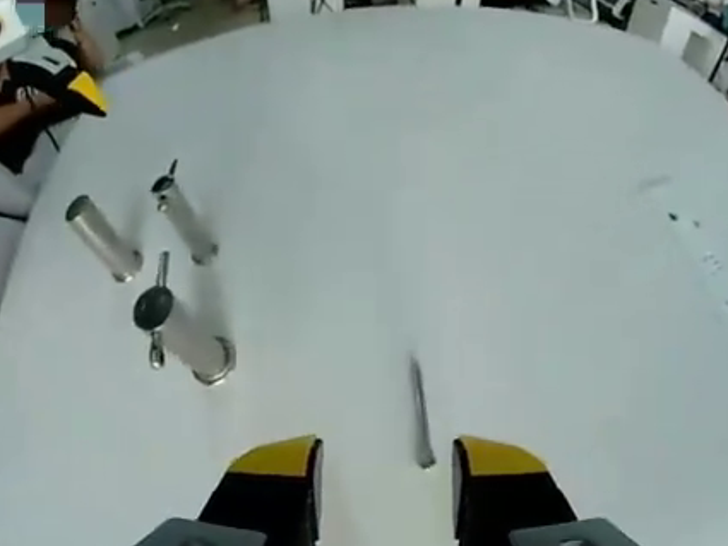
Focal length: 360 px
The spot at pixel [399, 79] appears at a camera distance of 13 inches.
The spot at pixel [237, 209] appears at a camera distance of 9 inches.
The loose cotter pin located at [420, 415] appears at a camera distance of 6 inches.
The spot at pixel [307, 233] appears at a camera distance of 9 inches.
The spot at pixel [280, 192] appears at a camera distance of 9 inches.
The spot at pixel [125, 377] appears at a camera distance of 7 inches.
